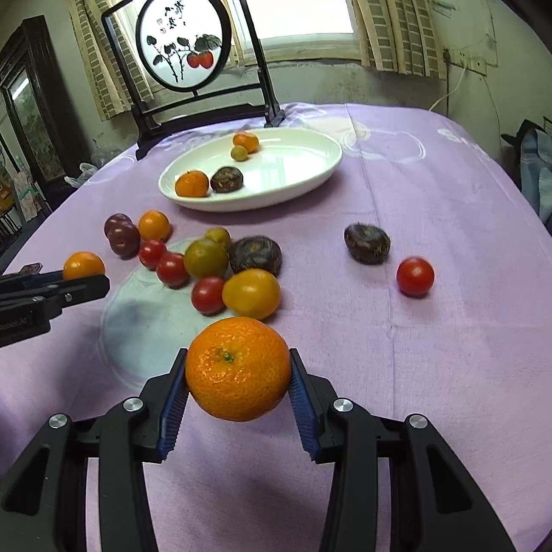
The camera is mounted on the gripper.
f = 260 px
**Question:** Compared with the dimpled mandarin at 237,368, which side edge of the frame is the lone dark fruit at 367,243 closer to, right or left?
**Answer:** Right.

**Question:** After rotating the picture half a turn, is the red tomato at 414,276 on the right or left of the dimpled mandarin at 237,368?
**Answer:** Left.

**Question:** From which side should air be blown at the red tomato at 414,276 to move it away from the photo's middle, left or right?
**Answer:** Left.

